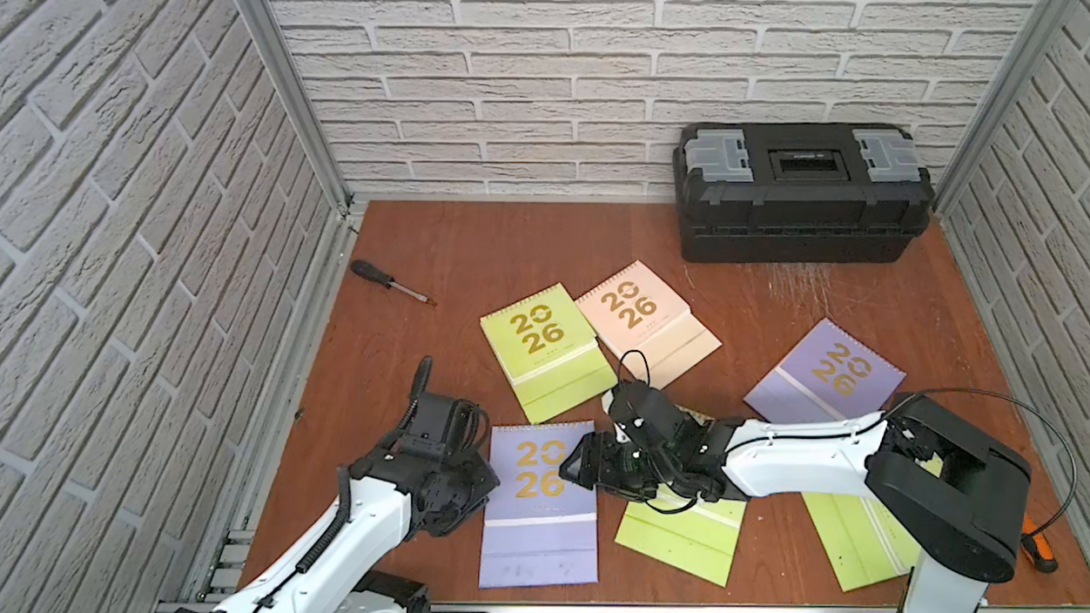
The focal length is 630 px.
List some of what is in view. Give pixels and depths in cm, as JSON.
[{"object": "black handled screwdriver", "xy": [366, 271], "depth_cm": 110.9}, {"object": "black plastic toolbox", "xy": [746, 191], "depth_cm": 101.4}]
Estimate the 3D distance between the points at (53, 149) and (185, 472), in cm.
44.0
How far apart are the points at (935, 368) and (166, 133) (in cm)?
113.9
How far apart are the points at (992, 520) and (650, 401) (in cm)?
32.8
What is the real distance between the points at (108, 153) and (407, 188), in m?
0.59
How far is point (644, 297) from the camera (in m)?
1.07
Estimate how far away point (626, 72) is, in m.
1.07
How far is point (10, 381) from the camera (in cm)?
57.9
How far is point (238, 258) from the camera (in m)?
0.94
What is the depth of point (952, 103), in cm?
111.7
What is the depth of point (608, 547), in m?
0.84
